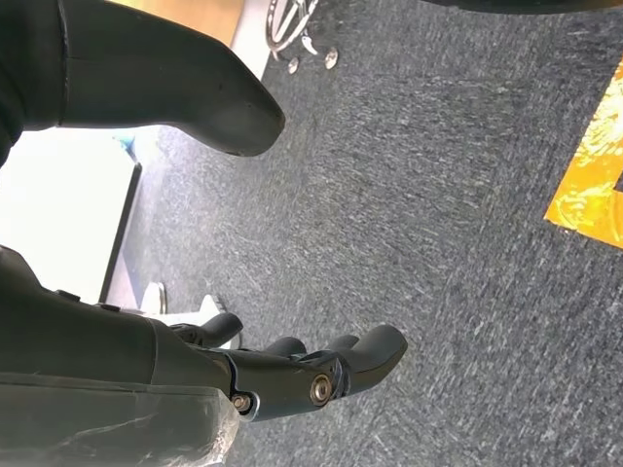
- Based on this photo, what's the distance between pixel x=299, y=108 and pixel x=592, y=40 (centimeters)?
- 76 cm
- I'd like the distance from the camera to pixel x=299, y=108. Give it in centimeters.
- 123 cm
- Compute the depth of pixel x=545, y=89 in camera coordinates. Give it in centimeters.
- 65 cm
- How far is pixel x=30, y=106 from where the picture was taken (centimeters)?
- 8 cm
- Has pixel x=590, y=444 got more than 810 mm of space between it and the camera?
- no
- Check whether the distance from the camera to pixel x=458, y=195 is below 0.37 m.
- no
